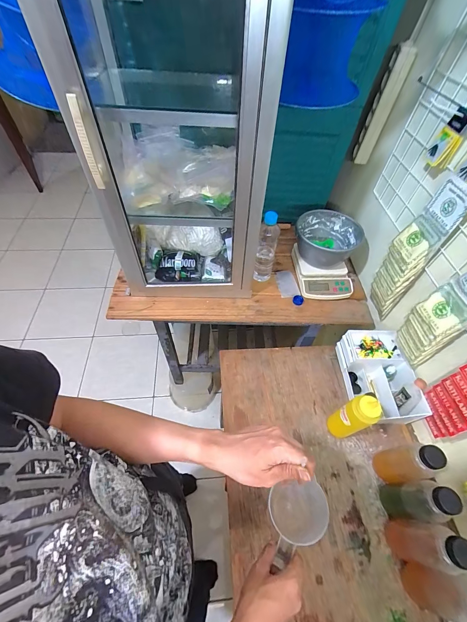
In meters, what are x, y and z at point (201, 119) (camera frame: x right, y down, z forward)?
(-0.057, -0.342, 0.475)

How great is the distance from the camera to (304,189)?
94.4 cm

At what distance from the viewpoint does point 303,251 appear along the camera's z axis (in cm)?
81.2

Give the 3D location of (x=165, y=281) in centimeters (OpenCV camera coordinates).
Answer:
(-19.7, -8.5, 77.0)

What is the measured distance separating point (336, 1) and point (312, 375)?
764mm

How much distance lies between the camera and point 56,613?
196 mm

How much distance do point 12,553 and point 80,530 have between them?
5.1cm

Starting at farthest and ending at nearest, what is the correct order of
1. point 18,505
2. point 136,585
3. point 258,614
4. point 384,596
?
point 384,596
point 258,614
point 136,585
point 18,505

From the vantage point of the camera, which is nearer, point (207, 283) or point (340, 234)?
point (207, 283)

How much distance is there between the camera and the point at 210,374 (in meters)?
1.296

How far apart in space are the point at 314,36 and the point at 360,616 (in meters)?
1.060

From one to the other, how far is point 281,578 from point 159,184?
0.790 metres

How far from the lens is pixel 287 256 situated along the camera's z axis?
90.5cm

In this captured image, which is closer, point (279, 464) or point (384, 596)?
point (279, 464)

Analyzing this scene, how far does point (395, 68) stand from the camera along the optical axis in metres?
0.622

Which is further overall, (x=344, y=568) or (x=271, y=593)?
(x=344, y=568)

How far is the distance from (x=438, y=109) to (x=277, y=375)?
0.714 metres

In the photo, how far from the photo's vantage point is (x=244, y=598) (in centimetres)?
36.8

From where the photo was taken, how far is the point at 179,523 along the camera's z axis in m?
0.399

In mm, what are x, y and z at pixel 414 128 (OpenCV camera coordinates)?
(432, -436, 634)

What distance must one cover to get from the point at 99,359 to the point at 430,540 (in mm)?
1547

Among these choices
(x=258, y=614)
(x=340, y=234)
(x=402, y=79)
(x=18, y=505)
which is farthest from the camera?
(x=340, y=234)

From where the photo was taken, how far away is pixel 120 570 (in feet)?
0.782
